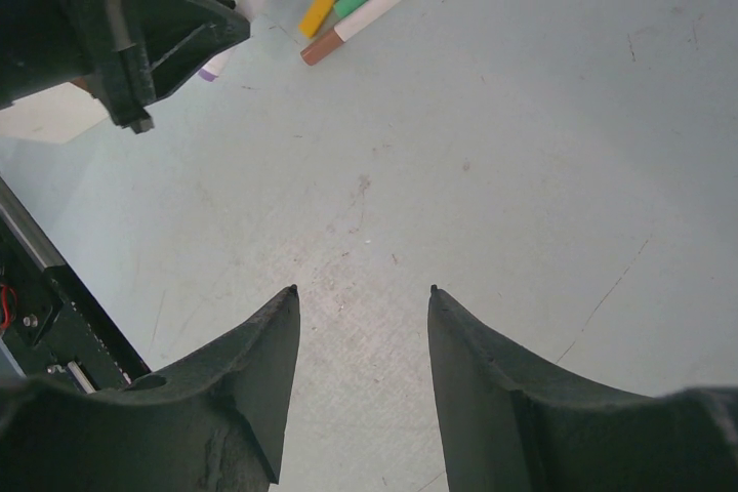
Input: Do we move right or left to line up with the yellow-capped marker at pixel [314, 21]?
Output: left
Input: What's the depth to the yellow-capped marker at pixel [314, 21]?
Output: ~30.3 cm
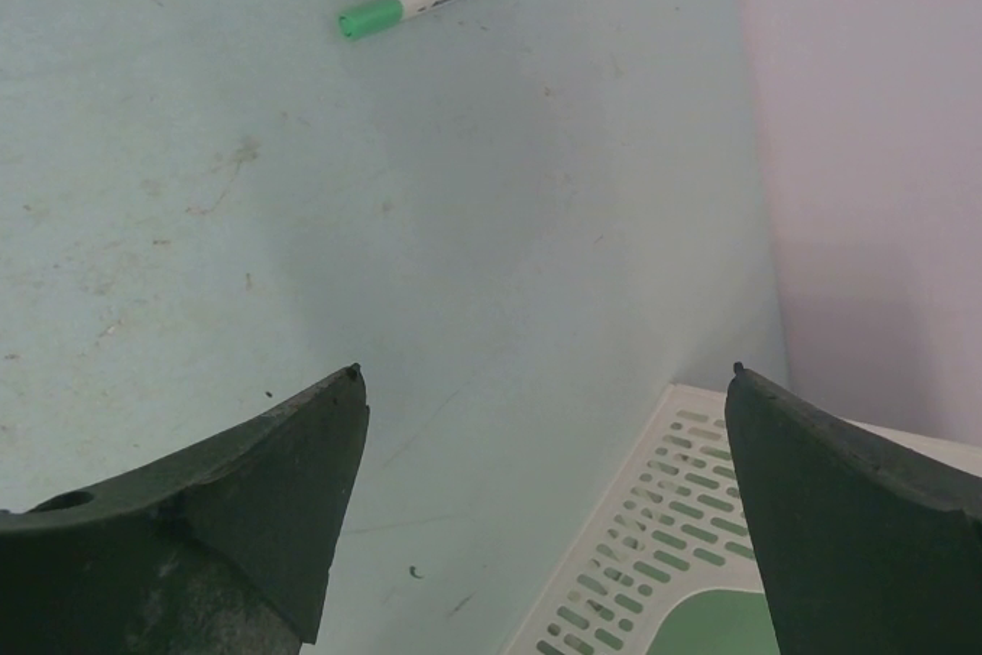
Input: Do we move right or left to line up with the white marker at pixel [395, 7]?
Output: left
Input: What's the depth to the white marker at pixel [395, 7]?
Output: ~30.4 cm
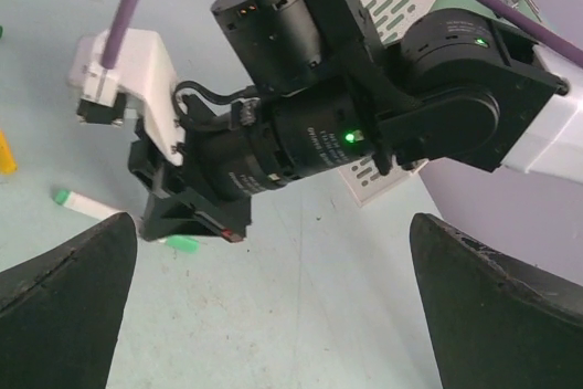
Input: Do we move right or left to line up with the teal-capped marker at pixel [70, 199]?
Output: left
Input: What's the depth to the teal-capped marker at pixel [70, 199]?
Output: ~35.6 cm
